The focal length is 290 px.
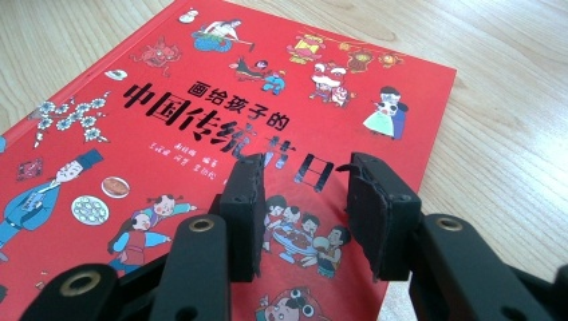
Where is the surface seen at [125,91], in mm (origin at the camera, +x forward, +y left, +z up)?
(146, 80, 35)

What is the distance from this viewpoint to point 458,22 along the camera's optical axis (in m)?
0.190

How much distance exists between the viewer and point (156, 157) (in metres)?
0.125

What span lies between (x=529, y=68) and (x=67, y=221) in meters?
0.242

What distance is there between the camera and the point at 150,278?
64mm

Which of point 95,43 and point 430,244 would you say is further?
point 95,43

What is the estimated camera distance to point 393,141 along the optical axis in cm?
12.7

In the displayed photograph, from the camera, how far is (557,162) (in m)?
0.133

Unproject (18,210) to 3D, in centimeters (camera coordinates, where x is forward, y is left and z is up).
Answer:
(11.3, 10.4, -2.0)

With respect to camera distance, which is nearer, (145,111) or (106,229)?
(106,229)

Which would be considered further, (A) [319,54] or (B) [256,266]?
(A) [319,54]

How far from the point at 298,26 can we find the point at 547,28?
15.9 cm

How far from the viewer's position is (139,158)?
0.124 m

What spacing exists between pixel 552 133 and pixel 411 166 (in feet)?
0.271

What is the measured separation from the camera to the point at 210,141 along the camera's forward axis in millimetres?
128

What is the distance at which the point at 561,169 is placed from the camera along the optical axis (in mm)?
131

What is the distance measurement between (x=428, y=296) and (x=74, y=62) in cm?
21.5

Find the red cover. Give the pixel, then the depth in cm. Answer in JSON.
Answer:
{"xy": [201, 100], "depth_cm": 14.1}
